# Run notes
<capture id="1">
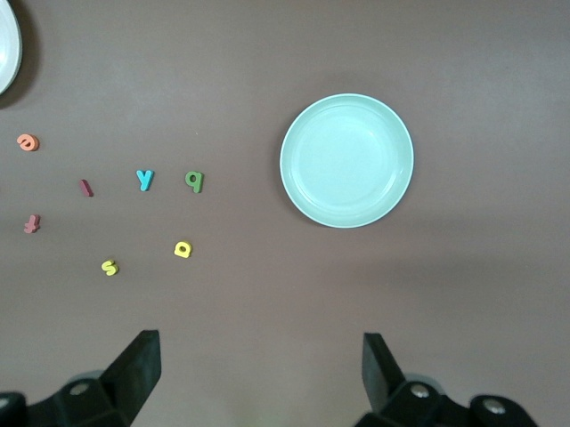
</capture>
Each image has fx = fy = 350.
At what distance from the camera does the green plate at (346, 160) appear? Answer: ~20.9 inches
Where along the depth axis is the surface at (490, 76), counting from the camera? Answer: ~19.9 inches
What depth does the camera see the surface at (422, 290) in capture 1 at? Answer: ~22.8 inches
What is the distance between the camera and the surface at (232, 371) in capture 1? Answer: ~24.4 inches
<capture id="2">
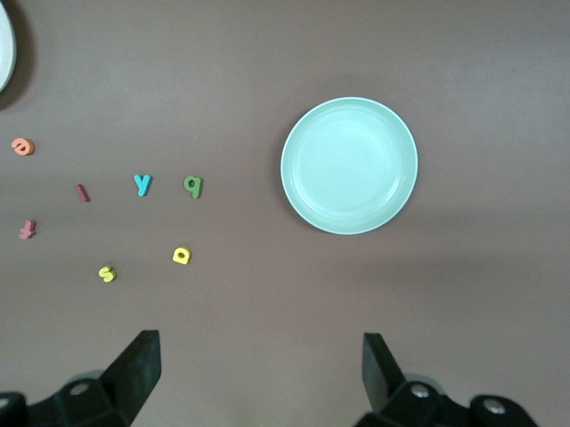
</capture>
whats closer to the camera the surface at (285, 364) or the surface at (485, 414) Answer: the surface at (485, 414)
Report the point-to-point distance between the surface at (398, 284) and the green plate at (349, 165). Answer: ~8.3 inches
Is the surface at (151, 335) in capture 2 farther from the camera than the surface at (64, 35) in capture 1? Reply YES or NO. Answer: NO
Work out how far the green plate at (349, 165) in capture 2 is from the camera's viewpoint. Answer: ~20.4 inches
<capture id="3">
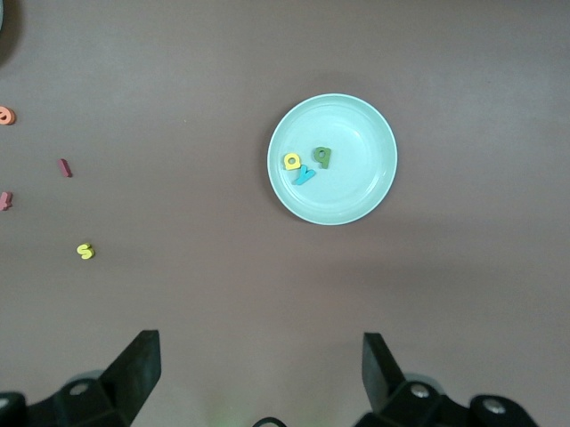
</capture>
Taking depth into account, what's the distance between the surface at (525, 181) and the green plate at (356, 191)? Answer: ~11.2 inches
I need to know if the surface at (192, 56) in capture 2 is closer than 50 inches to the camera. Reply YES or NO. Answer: YES
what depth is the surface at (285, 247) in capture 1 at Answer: ~22.4 inches
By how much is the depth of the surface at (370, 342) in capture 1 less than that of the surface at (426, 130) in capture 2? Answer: 14.7 inches
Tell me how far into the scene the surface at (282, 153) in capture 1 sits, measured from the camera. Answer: ~20.2 inches
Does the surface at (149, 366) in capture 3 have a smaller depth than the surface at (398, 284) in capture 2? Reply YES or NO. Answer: YES
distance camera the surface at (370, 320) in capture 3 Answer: ~24.2 inches
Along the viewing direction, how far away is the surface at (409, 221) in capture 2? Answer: ~21.2 inches
